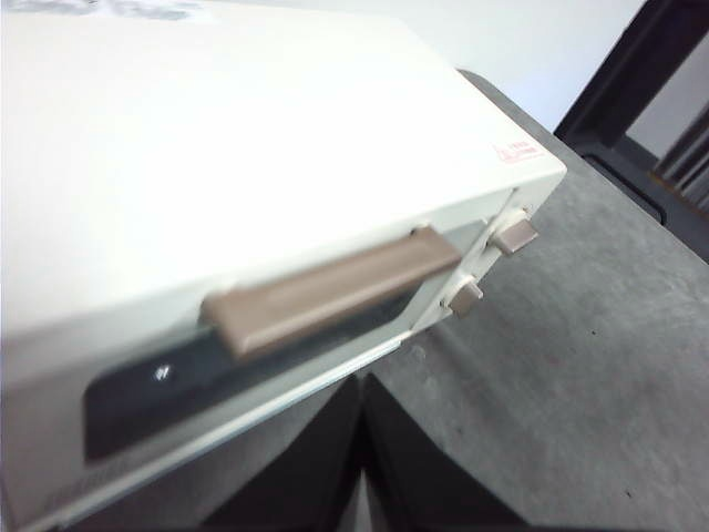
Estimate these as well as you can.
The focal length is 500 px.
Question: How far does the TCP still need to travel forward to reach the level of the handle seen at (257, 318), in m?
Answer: 0.071

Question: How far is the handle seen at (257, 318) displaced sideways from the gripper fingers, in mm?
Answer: left 42

